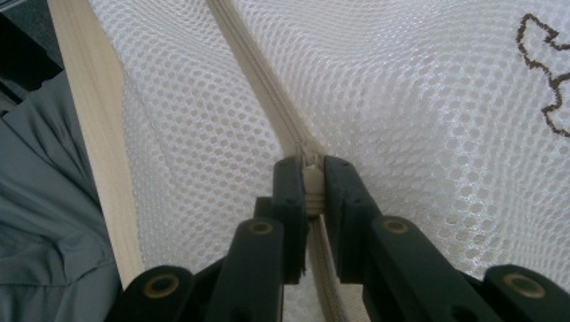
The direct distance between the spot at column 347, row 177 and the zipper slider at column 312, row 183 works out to 13 mm.
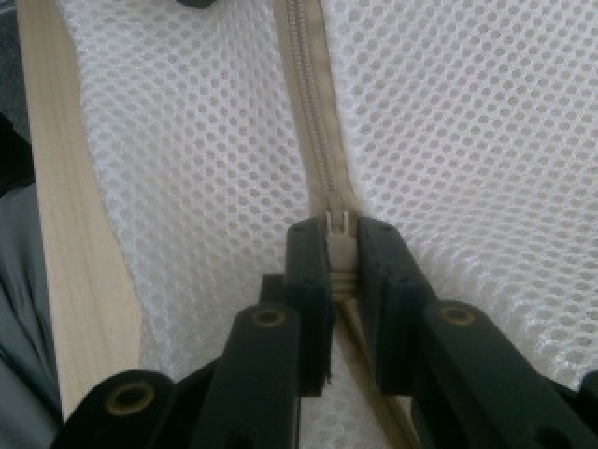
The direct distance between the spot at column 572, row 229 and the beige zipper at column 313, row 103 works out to 71 mm.
